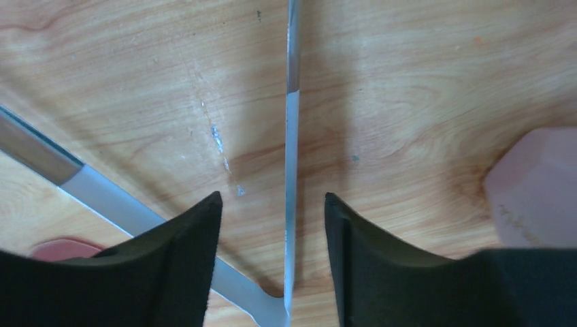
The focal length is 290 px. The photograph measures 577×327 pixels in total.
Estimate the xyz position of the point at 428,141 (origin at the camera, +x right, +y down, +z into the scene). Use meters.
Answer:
(0.072, -0.010, 0.146)

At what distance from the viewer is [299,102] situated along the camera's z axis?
0.14 meters

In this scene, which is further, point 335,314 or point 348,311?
point 335,314

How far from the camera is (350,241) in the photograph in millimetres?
91

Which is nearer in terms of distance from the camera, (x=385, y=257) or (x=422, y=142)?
(x=385, y=257)

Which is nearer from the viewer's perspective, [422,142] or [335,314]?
[422,142]

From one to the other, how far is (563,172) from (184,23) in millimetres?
163

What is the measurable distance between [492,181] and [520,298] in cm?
13.3

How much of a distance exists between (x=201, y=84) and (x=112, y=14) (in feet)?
0.15

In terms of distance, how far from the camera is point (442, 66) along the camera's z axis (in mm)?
131

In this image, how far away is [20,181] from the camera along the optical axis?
16.5 centimetres

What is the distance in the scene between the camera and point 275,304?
197 millimetres

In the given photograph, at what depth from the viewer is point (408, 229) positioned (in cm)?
17.1

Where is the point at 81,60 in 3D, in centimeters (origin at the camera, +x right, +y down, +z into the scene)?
(-9.5, -4.7, 13.5)

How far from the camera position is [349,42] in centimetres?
12.8

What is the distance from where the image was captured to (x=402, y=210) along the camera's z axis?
16.5 centimetres

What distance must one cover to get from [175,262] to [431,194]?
0.443ft

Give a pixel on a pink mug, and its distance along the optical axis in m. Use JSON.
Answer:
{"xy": [537, 197], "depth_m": 0.112}
